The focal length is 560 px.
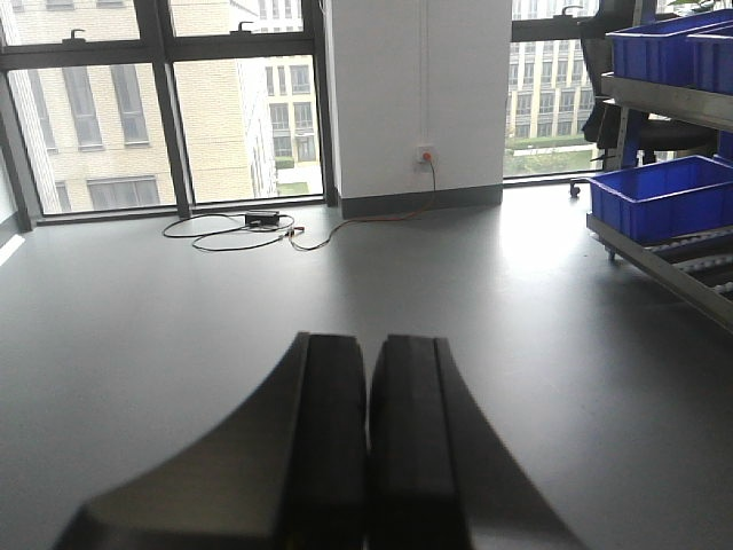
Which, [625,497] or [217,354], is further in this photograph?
[217,354]

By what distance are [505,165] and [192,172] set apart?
189.5 centimetres

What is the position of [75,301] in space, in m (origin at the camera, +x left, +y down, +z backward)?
(1.167, 0.217, -2.404)

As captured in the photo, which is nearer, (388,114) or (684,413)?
(684,413)

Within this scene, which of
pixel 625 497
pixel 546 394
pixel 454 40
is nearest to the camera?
pixel 625 497

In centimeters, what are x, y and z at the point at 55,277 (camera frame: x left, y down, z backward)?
(137.4, 12.7, -264.5)

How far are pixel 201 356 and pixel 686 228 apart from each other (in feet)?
5.939

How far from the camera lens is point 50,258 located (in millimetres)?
2888

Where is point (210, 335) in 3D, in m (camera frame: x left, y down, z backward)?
(0.517, 0.308, -2.065)

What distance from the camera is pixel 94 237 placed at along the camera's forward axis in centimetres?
316.1

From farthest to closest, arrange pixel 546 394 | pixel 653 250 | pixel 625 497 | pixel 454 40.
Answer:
pixel 454 40
pixel 653 250
pixel 546 394
pixel 625 497

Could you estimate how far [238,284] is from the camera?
8.078ft

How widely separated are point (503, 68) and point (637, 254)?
4.737 ft

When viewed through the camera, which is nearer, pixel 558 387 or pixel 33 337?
pixel 558 387

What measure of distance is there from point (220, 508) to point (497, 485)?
37mm

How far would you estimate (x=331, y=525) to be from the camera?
3.03 inches

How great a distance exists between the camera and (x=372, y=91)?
302.8 cm

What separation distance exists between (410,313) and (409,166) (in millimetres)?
1295

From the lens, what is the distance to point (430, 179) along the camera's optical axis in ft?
10.694

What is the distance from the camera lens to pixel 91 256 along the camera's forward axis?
2.890 m

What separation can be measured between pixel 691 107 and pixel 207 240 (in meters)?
2.243

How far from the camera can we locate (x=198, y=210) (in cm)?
341.6

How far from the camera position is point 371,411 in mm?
98
